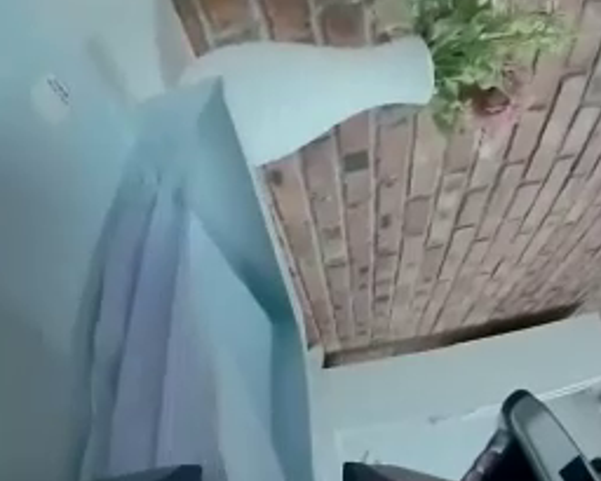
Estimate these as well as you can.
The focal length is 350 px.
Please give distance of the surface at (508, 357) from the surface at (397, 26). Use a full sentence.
Going straight from the surface at (508, 357) to the surface at (397, 26) covers 138.1 cm.
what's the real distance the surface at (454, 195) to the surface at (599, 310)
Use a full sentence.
The segment joining the surface at (454, 195) and the surface at (599, 310) has a length of 153.9 cm.
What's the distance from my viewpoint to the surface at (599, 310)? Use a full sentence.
The surface at (599, 310) lies at roughly 151.5 cm from the camera.
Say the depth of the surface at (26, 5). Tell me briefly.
The depth at the surface at (26, 5) is 11.4 cm.
